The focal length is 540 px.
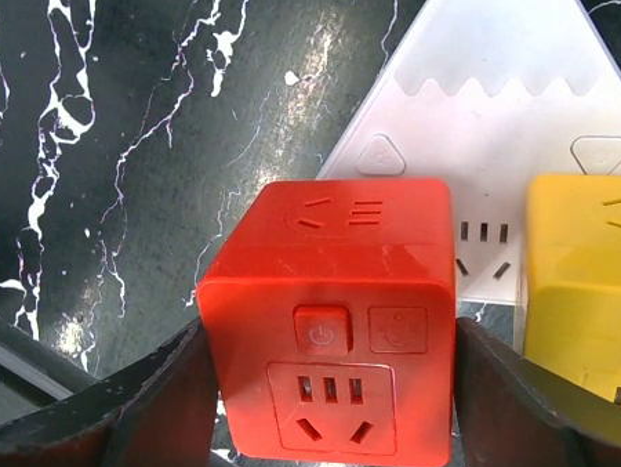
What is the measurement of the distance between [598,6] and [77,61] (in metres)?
0.211

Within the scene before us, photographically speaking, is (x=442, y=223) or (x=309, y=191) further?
(x=309, y=191)

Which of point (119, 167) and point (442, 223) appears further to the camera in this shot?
point (119, 167)

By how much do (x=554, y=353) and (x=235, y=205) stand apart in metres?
0.156

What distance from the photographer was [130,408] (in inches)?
3.37

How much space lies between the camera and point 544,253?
12.6 cm

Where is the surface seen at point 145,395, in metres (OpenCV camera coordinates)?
(-0.028, 0.027, 0.092)

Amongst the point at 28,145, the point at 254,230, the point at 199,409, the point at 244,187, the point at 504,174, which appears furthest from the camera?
the point at 28,145

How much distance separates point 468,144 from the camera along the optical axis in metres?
0.164

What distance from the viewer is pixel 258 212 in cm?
15.1

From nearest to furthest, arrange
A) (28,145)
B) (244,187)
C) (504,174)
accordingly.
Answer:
(504,174) < (244,187) < (28,145)

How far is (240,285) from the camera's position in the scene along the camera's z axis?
0.404 ft

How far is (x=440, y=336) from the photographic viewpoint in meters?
0.118

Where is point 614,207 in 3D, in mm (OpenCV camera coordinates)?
(81, -7, 139)

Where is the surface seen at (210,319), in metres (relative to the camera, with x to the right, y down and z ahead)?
(-0.023, 0.020, 0.129)

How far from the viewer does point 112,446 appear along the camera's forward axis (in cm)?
7.6

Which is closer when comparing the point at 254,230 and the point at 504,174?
the point at 254,230

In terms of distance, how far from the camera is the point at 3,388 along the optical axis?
1.083 ft

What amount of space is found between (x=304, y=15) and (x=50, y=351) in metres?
0.231

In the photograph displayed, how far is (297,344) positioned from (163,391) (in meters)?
0.037

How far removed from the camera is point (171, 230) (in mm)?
258

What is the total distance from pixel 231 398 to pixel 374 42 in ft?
0.455
